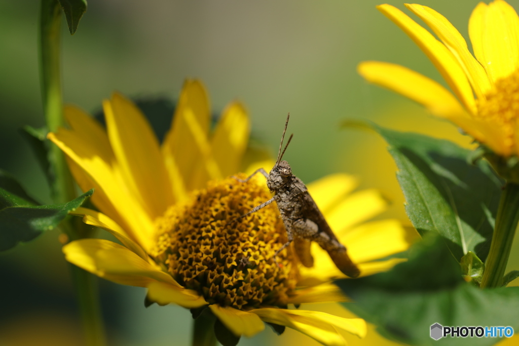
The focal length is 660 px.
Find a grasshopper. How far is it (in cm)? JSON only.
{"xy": [302, 216], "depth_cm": 11.4}
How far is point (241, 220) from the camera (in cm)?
10.8
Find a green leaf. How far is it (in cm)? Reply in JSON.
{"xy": [445, 191], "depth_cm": 9.9}
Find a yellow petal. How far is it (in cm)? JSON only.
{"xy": [138, 155], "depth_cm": 11.5}
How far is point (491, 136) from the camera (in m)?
0.082
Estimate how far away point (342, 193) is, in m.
0.128
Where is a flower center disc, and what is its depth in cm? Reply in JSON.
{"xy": [228, 246], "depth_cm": 10.5}
